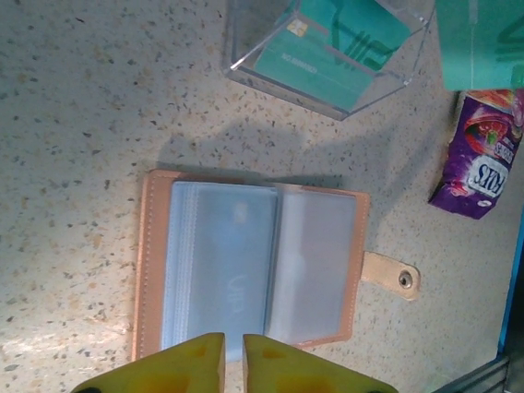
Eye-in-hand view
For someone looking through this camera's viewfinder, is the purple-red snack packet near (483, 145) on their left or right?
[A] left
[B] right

[B]

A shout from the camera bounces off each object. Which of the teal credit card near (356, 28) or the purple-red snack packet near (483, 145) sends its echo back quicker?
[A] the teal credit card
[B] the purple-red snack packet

[A]

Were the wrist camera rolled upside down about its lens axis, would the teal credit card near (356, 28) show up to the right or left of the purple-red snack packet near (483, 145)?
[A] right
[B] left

[A]

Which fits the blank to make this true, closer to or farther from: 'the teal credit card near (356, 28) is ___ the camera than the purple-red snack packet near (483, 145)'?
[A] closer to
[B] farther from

[A]

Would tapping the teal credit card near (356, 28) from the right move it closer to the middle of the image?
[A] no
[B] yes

[B]

